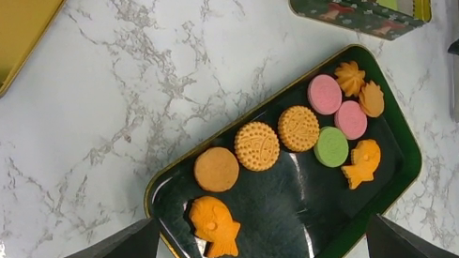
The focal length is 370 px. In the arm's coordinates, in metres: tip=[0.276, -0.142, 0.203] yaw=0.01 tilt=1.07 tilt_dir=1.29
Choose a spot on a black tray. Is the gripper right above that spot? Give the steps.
Black tray: at (287, 235)
Where the gripper would land: (158, 224)
Gap right in the picture ≈ 0.132 m
Gap up in the picture ≈ -0.011 m
Picture right, in the arm's axes = (cos(yaw), sin(yaw)) = (cos(0.01), sin(0.01)) = (1.000, 0.010)
Picture up, in the arm's axes = (-sin(yaw), cos(yaw)) = (-0.010, 1.000)
Move = gap right × picture right + gap up × picture up = 0.132 × (1.000, 0.010) + (-0.011) × (-0.010, 1.000) = (0.132, -0.010) m
Goal = tip + move = (0.276, -0.142) + (0.132, -0.010) = (0.408, -0.152) m
Length of the move = √(0.132² + (-0.010)²) = 0.132 m
Lined up (within 0.02 m)? 0.132 ≥ 0.02, so no
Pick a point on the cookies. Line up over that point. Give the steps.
Cookies: at (297, 131)
Where the gripper would land: (158, 224)
Gap right in the picture ≈ 0.134 m
Gap up in the picture ≈ 0.094 m
Picture right, in the arm's axes = (cos(yaw), sin(yaw)) = (cos(0.01), sin(0.01)) = (1.000, 0.010)
Picture up, in the arm's axes = (-sin(yaw), cos(yaw)) = (-0.010, 1.000)
Move = gap right × picture right + gap up × picture up = 0.134 × (1.000, 0.010) + 0.094 × (-0.010, 1.000) = (0.133, 0.095) m
Goal = tip + move = (0.276, -0.142) + (0.133, 0.095) = (0.409, -0.047) m
Length of the move = √(0.133² + 0.095²) = 0.163 m
Lined up already (within 0.02 m)? 0.163 ≥ 0.02, so no
